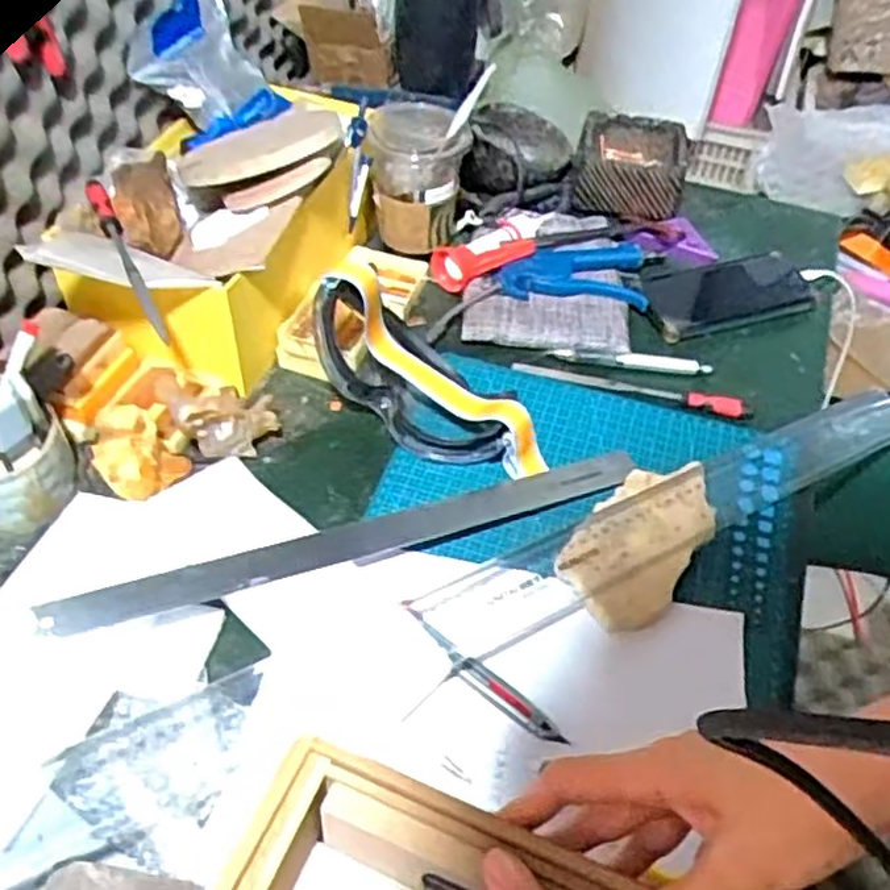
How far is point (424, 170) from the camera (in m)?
0.77
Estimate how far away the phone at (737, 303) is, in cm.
83.5
